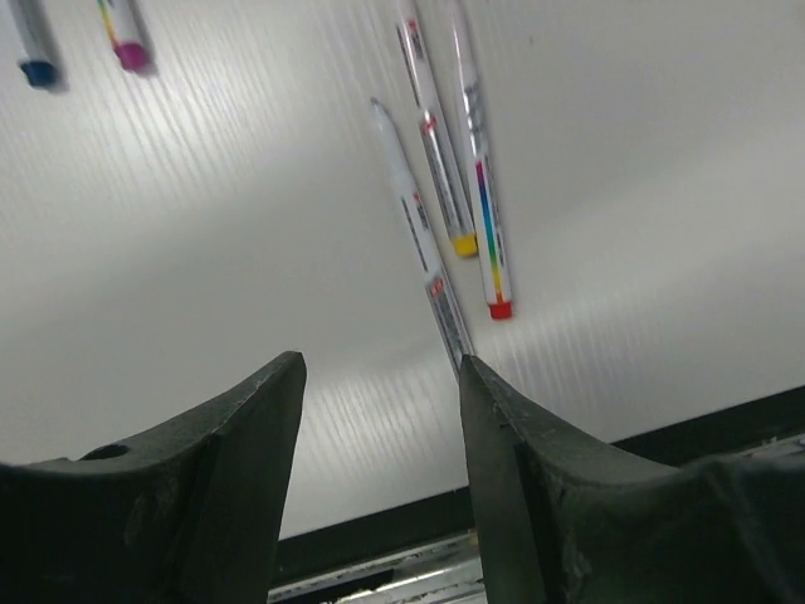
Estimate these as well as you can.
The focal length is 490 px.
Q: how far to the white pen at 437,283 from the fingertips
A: 6.0cm.
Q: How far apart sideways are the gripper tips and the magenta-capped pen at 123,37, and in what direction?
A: 10.8cm left.
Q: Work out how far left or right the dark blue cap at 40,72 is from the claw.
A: 14.1cm left.
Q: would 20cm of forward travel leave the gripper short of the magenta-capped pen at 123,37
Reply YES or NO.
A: NO.
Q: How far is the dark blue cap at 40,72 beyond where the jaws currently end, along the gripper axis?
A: 10.6cm.
